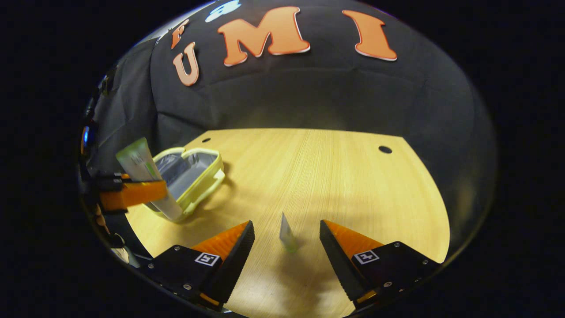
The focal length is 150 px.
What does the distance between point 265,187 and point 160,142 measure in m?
1.120

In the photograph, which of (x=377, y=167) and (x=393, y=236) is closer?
(x=393, y=236)

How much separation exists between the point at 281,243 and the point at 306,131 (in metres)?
0.515

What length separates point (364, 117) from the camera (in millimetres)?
489

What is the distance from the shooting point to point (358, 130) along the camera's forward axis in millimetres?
552

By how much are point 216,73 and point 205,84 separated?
104mm

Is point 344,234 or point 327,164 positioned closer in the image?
point 344,234

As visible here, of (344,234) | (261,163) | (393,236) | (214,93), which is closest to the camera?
(344,234)

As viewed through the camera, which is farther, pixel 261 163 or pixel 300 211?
pixel 261 163

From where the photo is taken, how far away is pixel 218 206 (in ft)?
1.081

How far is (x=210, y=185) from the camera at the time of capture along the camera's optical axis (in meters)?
0.362

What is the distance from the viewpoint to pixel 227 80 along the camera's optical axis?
0.506 metres

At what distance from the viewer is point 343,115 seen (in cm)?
52.2

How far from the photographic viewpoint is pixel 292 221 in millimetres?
275

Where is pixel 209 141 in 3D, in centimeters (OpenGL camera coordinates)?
(-37.4, 18.7, -69.2)

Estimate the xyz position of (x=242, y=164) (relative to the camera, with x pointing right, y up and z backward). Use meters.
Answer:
(-0.123, 0.031, -0.466)

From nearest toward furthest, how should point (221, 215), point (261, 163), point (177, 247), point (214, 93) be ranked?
point (177, 247), point (221, 215), point (261, 163), point (214, 93)

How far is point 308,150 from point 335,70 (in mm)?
355

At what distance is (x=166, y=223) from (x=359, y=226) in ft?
1.548

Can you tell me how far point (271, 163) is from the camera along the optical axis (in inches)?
17.57

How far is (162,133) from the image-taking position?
2.692 ft

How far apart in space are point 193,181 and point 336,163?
45.1 centimetres

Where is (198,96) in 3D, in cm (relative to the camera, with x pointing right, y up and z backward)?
(-45.5, 49.1, -61.8)
